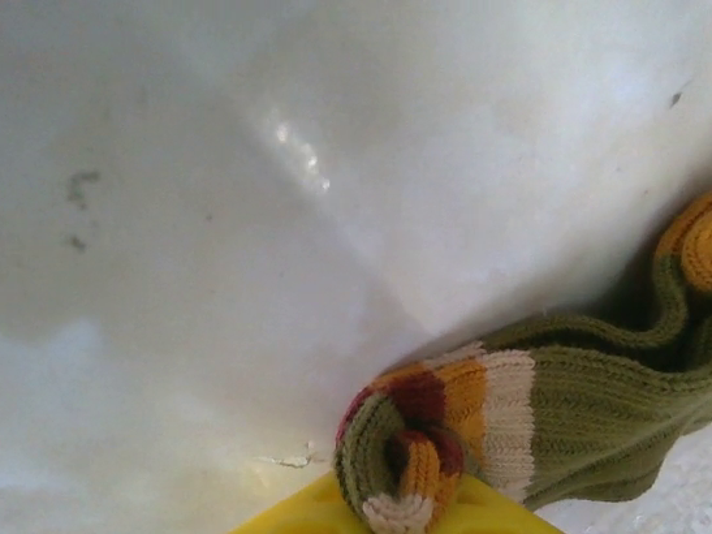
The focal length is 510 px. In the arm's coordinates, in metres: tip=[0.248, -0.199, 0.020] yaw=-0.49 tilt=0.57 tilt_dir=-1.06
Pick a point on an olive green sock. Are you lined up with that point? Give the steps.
Olive green sock: at (598, 417)
Spot straight below the gripper: (372, 458)
Error right in the picture ≈ 0.036 m
Error up in the picture ≈ 0.013 m
Picture right, in the arm's axes = (cos(yaw), sin(yaw)) = (cos(-0.49), sin(-0.49)) = (0.882, -0.471)
Picture up, in the arm's axes = (-sin(yaw), cos(yaw)) = (0.471, 0.882)
Move = error right × picture right + error up × picture up = 0.036 × (0.882, -0.471) + 0.013 × (0.471, 0.882) = (0.038, -0.005) m
Goal = tip + move = (0.248, -0.199) + (0.038, -0.005) = (0.286, -0.204) m
Length of the move = √(0.038² + (-0.005)²) = 0.038 m
Lined up (within 0.02 m)? 0.038 ≥ 0.02, so no
